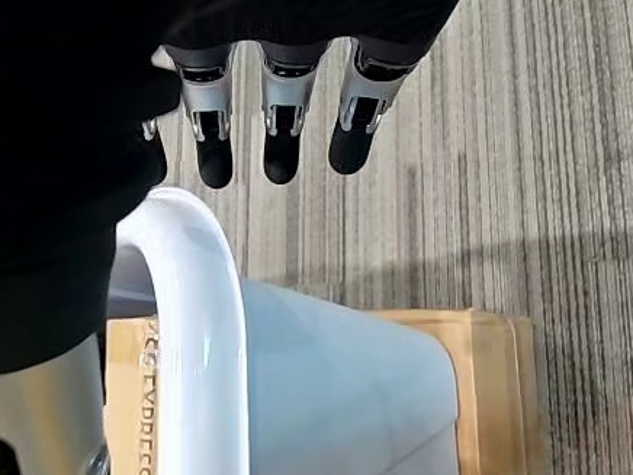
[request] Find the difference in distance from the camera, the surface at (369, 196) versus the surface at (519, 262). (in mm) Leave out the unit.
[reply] 118
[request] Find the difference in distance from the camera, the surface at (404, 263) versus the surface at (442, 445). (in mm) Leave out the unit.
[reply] 239
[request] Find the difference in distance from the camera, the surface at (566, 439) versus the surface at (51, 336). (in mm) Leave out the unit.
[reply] 391
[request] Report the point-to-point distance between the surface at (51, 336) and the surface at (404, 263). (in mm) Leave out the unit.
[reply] 532
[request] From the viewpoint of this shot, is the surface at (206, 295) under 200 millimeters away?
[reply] yes
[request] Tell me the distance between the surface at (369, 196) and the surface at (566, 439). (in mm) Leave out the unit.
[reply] 335
